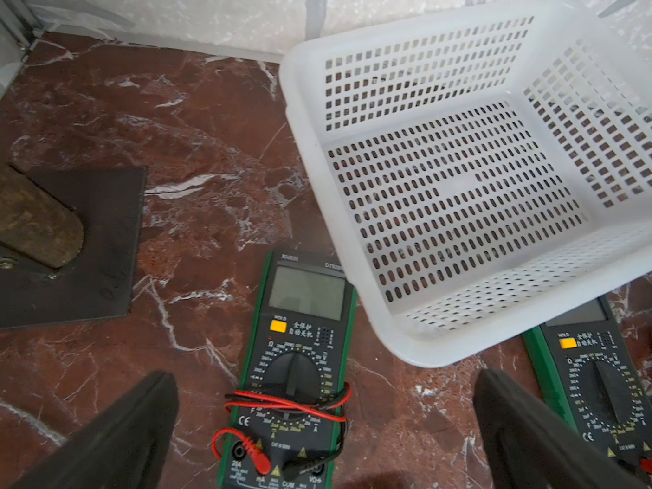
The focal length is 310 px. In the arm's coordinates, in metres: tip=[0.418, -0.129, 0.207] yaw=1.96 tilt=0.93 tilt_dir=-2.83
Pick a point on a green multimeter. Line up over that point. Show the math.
Green multimeter: pixel (297, 354)
Going straight down, the gripper lands at: (303, 377)
Gap right in the picture ≈ -0.006 m
Gap up in the picture ≈ 0.015 m
Picture right, in the arm's axes = (cos(yaw), sin(yaw)) = (cos(1.96), sin(1.96)) = (-0.379, 0.925)
Picture up, in the arm's axes = (-sin(yaw), cos(yaw)) = (-0.925, -0.379)
Move = gap right * picture right + gap up * picture up = -0.006 * (-0.379, 0.925) + 0.015 * (-0.925, -0.379) = (-0.012, -0.011) m
Goal = tip + move = (0.418, -0.129) + (-0.012, -0.011) = (0.406, -0.140) m
Distance to move = sqrt((-0.012)^2 + (-0.011)^2) = 0.016 m
Lined up before moving (within 0.02 m)? 0.016 < 0.02, so yes
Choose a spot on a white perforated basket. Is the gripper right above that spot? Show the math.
White perforated basket: pixel (517, 172)
Going straight down, the gripper lands at: (303, 377)
Gap right in the picture ≈ 0.244 m
Gap up in the picture ≈ 0.200 m
Picture right, in the arm's axes = (cos(yaw), sin(yaw)) = (cos(1.96), sin(1.96)) = (-0.379, 0.925)
Picture up, in the arm's axes = (-sin(yaw), cos(yaw)) = (-0.925, -0.379)
Move = gap right * picture right + gap up * picture up = 0.244 * (-0.379, 0.925) + 0.200 * (-0.925, -0.379) = (-0.277, 0.150) m
Goal = tip + move = (0.418, -0.129) + (-0.277, 0.150) = (0.141, 0.021) m
Distance to move = sqrt((-0.277)^2 + 0.150^2) = 0.315 m
Lined up (within 0.02 m)? 0.315 >= 0.02, so no
